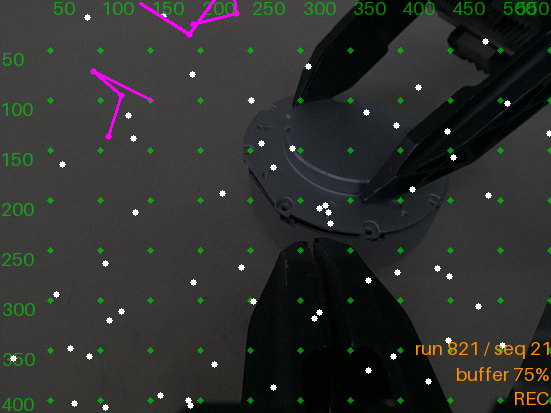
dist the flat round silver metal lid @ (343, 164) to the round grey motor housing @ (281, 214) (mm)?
32
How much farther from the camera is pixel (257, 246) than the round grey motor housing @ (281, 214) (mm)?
22
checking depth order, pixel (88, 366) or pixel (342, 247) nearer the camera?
pixel (342, 247)
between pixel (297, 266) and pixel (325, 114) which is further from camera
pixel (325, 114)
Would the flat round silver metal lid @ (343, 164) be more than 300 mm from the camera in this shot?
no
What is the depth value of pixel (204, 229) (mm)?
154
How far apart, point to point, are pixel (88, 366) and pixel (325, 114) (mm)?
133
